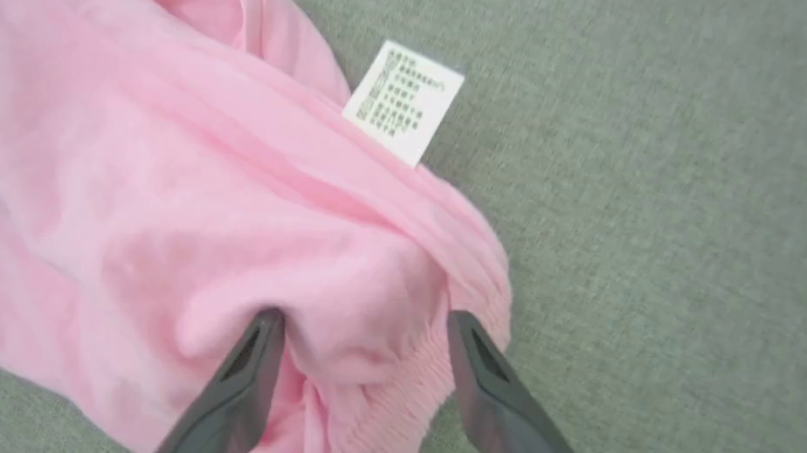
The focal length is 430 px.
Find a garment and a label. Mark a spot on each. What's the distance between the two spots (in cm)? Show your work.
Garment: pixel (71, 172), depth ~ 14.1 cm
Label: pixel (404, 102), depth ~ 12.4 cm
Offset across the image ~ 11.0 cm
Depth offset = 14.1 - 12.4 = 1.7 cm
Straight-line distance = sqrt(offset across the image**2 + depth offset**2) = sqrt(11.0**2 + 1.7**2) = 11.1 cm
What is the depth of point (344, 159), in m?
0.125
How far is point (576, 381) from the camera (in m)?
0.133
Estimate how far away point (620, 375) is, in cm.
13.2
